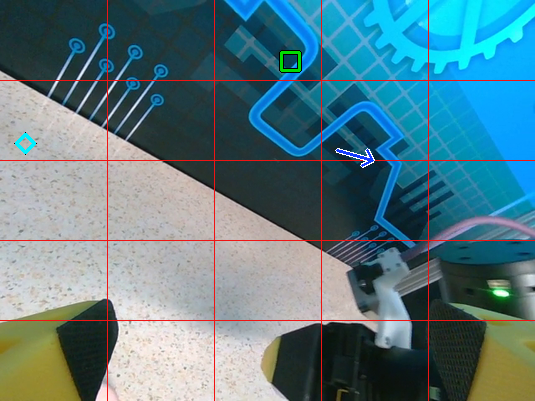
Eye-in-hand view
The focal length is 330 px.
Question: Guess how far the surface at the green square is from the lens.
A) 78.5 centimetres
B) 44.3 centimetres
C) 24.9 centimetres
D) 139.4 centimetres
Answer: B

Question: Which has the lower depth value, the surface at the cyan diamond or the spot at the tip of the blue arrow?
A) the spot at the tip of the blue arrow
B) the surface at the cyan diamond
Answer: B

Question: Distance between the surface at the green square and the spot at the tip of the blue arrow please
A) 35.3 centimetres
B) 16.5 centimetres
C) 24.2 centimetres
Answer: C

